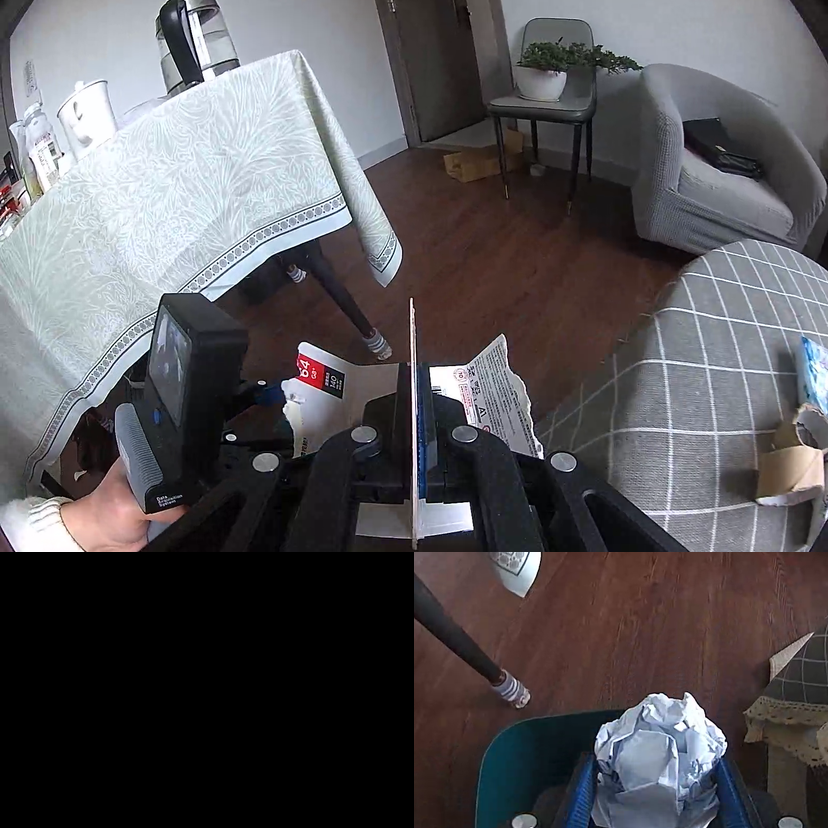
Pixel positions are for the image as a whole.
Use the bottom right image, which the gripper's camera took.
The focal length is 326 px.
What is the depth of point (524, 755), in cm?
31.6
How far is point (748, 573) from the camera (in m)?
0.864
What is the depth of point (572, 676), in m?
0.662
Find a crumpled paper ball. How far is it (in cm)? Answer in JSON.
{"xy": [661, 768], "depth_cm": 10.2}
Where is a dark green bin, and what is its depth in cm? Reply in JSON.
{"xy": [510, 779], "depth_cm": 30.2}
